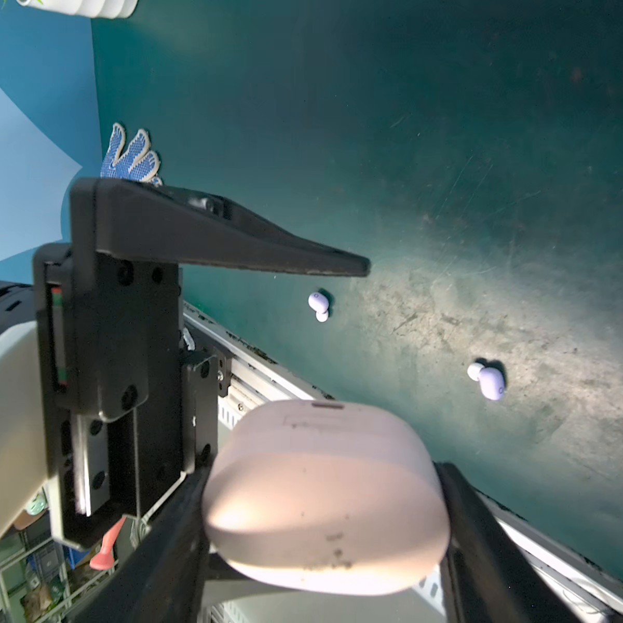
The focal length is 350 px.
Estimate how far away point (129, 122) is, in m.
0.53
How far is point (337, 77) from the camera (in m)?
0.30
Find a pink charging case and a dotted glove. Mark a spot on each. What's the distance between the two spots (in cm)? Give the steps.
Pink charging case: at (327, 486), depth ≈ 7.8 cm
Dotted glove: at (130, 156), depth ≈ 53.5 cm
Offset in the image plane ≈ 36.1 cm
Depth offset = 53.5 - 7.8 = 45.7 cm
Total distance = sqrt(offset in the image plane^2 + depth offset^2) = sqrt(36.1^2 + 45.7^2) = 58.2 cm
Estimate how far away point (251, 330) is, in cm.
43.7
